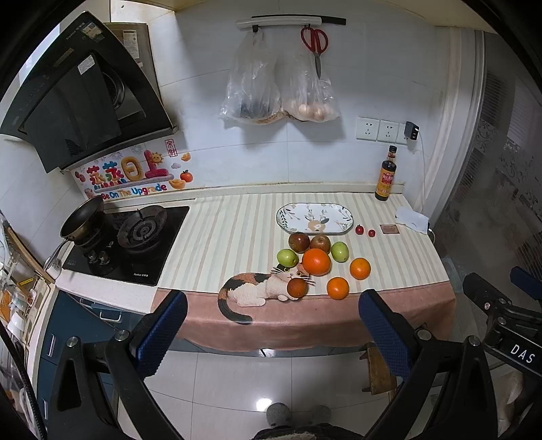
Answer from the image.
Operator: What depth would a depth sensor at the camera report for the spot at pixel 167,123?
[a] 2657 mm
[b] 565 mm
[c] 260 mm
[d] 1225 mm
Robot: [b] 565 mm
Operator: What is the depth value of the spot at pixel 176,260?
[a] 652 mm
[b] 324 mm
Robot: [a] 652 mm
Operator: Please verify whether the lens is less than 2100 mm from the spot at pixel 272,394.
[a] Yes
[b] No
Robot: [a] Yes
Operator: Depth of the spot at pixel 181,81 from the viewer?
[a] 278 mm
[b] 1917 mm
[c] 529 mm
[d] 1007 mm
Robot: [c] 529 mm
